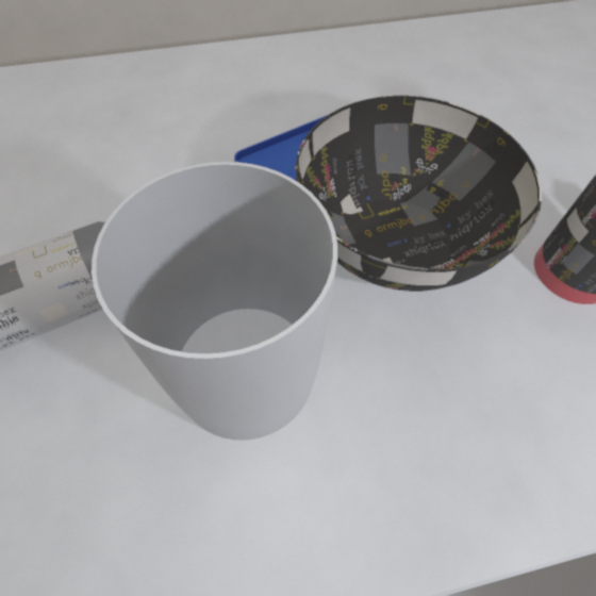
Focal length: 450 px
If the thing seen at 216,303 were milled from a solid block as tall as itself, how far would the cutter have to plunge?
0.133 meters

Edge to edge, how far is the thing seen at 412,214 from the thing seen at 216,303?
0.028 meters

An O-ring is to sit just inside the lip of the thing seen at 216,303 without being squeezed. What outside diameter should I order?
0.100 meters

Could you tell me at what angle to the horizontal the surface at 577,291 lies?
89°

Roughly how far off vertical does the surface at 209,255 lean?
1°

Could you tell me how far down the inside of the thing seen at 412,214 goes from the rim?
0.074 meters

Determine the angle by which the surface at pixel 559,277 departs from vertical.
1°

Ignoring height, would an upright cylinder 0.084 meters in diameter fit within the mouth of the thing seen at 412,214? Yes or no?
yes

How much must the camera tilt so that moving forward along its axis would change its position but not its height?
59°

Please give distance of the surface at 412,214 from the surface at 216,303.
0.182 meters

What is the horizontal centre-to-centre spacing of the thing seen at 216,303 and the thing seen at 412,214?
0.161 meters

